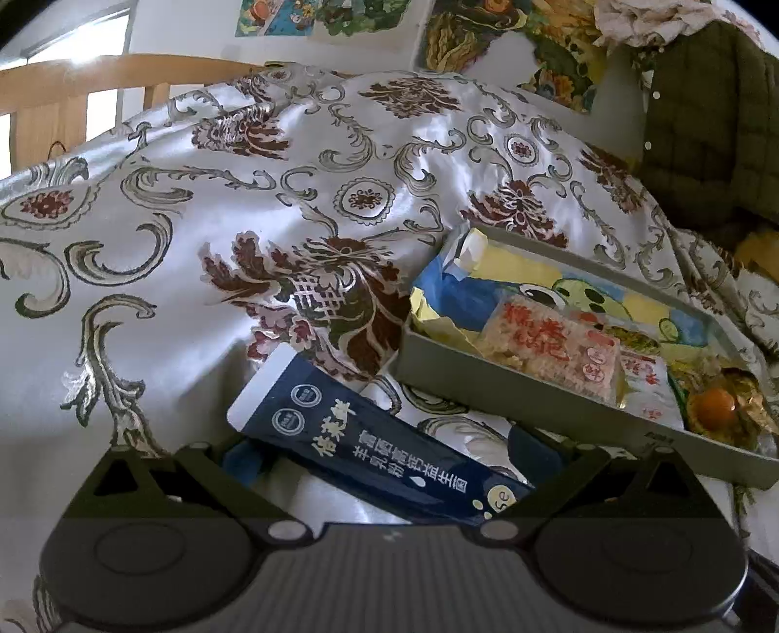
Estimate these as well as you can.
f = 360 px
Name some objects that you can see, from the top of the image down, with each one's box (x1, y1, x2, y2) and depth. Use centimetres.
1. colorful wall poster: [310, 0, 429, 53]; 72.9 cm
2. gray shallow box: [393, 225, 779, 489]; 19.0 cm
3. orange wrapped snack: [475, 295, 620, 405]; 22.1 cm

